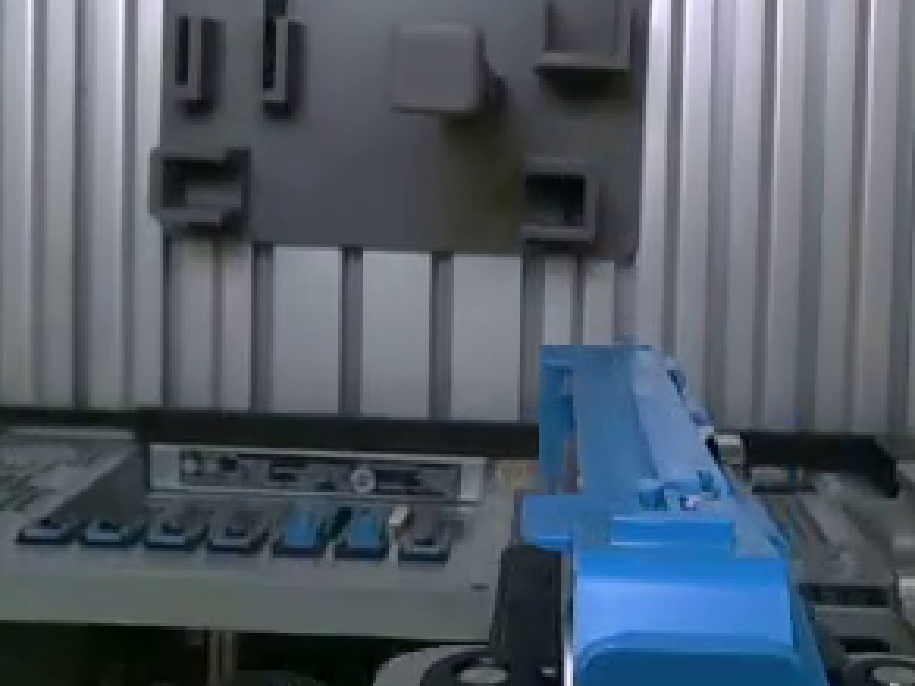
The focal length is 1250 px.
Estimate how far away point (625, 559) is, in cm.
11.6
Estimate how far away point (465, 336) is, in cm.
53.4
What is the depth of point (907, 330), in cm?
53.4
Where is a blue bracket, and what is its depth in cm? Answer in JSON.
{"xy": [687, 615], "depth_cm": 11.0}
